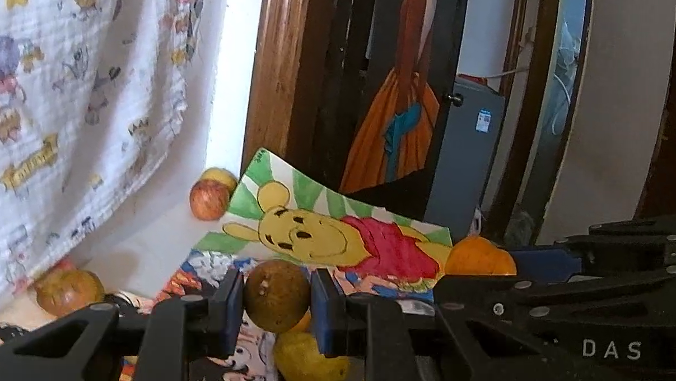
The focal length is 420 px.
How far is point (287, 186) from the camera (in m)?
0.714
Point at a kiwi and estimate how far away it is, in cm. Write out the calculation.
Position in the image: (277, 289)
Edge pixels: (268, 331), (285, 261)
Size in the image = √((285 - 268)² + (331 - 261)²) = 72 px
True size ≈ 2.5 cm
Distance = focal length · true size / size in the image = 420 · 2.5 / 72 = 14.6 cm
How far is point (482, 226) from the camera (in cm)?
231.4
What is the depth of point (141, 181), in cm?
51.2
